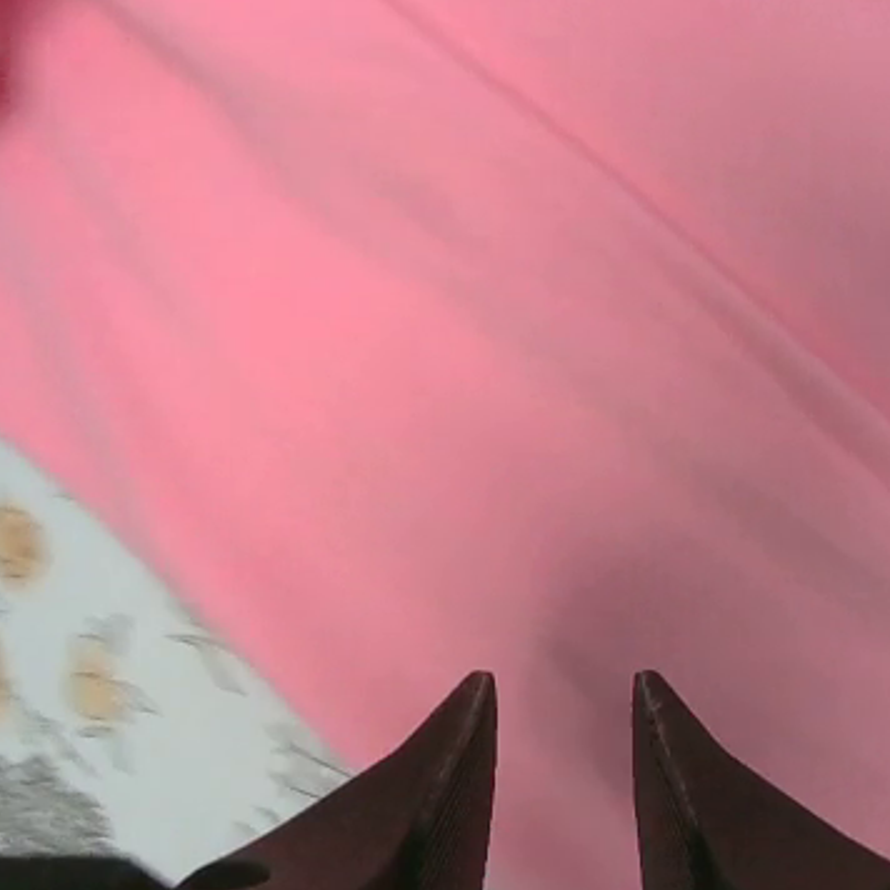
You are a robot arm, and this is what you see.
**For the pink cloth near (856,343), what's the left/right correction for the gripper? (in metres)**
right: 0.044 m

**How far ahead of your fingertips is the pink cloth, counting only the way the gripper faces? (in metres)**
0.038 m

